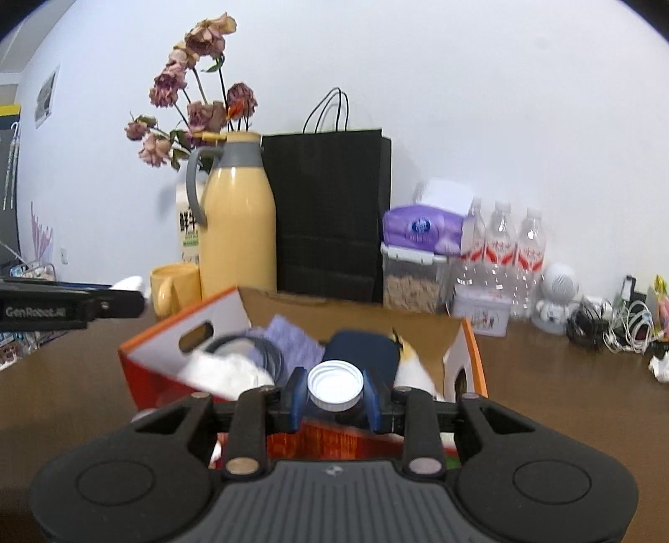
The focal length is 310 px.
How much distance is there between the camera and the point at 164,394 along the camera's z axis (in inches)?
9.33

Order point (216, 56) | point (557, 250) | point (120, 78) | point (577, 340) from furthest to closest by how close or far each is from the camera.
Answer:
point (120, 78) > point (557, 250) > point (577, 340) > point (216, 56)

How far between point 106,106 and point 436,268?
1.326 meters

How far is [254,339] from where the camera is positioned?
330 millimetres

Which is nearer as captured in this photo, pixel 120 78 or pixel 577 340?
pixel 577 340

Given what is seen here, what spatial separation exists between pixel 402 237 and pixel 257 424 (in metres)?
0.462

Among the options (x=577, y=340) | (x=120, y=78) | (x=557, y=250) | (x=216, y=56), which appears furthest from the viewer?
(x=120, y=78)

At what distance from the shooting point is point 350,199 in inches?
20.63

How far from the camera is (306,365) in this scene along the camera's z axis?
34.7 cm

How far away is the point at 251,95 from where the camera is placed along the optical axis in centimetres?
45.4

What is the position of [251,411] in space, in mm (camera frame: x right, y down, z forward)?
(-23, 31, 81)

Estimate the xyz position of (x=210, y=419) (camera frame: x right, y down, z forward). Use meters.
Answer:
(-0.038, 0.036, 0.084)

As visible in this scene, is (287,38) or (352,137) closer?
(352,137)

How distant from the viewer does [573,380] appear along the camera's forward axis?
13.71 inches

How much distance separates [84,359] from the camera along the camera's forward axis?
1.116ft

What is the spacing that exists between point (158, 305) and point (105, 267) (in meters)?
0.843

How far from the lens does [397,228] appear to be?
1.626ft

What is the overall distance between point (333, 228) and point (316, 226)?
3.4cm

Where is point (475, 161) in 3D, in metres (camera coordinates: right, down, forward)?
(0.274, -0.275, 0.523)

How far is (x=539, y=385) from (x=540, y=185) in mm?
397

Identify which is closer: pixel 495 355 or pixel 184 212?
pixel 495 355

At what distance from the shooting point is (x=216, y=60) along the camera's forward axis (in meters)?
0.377

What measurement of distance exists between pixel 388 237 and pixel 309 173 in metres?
0.193
